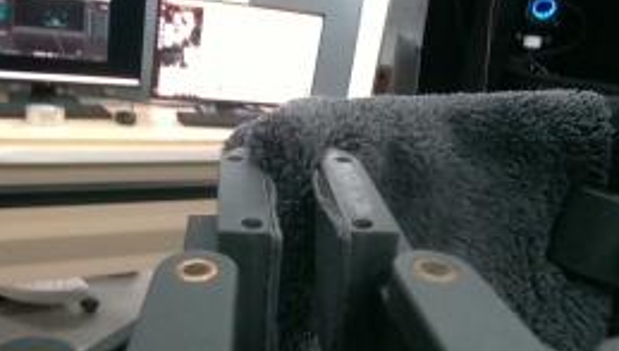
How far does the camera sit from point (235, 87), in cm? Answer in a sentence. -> Along the camera's viewing axis, point (235, 87) is 186cm out.
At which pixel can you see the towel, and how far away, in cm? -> (469, 187), 15cm
